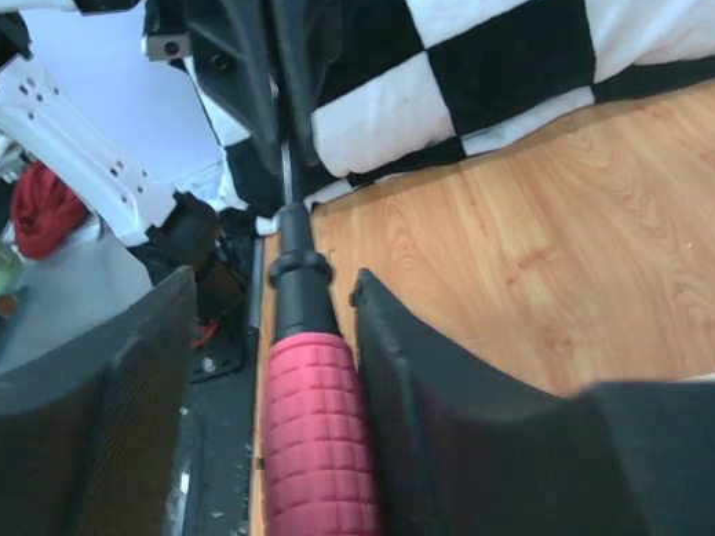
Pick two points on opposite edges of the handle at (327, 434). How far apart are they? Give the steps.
Actual size ≈ 1.8 cm
Endpoints: (264, 438), (367, 433)
Size in the image = √((367 − 264)² + (438 − 433)²) = 103 px
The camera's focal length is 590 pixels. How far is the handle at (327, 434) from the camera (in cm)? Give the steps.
Distance from the camera = focal length × actual size / size in the image = 590 × 1.8 / 103 = 10.3 cm
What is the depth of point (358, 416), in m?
0.104
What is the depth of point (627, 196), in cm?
52.8
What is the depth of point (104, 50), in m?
0.812
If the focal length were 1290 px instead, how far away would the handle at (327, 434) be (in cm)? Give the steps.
Distance from the camera = focal length × actual size / size in the image = 1290 × 1.8 / 103 = 22.5 cm
